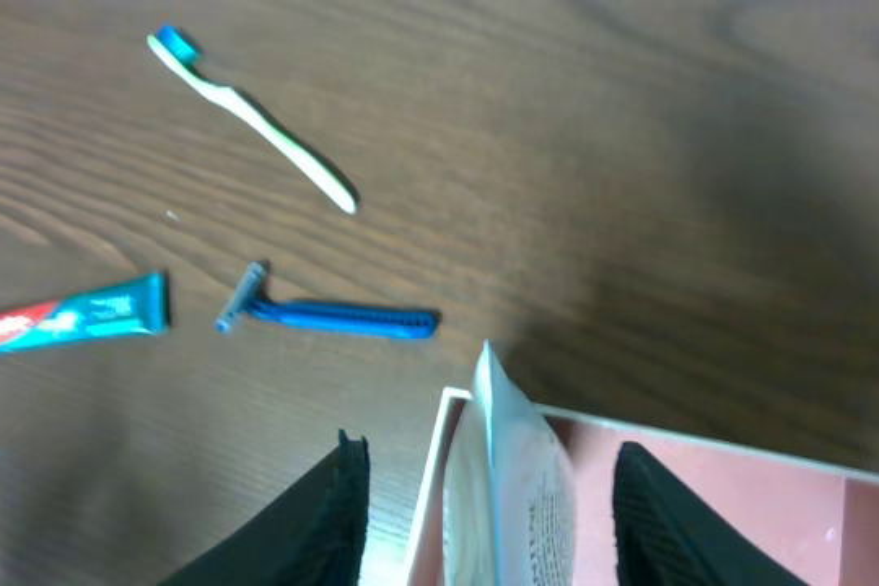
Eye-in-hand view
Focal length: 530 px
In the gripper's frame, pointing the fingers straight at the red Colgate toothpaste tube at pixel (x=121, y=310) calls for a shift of 21.0cm to the left and 6.2cm down.
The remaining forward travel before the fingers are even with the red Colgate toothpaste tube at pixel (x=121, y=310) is 19.2cm.
